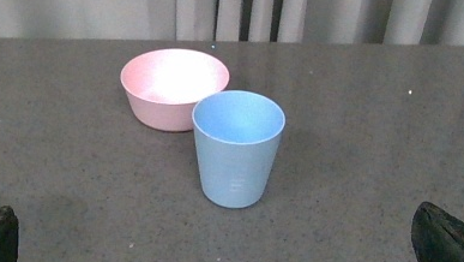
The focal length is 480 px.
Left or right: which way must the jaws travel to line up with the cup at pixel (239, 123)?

right

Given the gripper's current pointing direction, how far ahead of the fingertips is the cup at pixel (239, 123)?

0.296 metres

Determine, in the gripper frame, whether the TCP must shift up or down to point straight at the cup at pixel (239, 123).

down

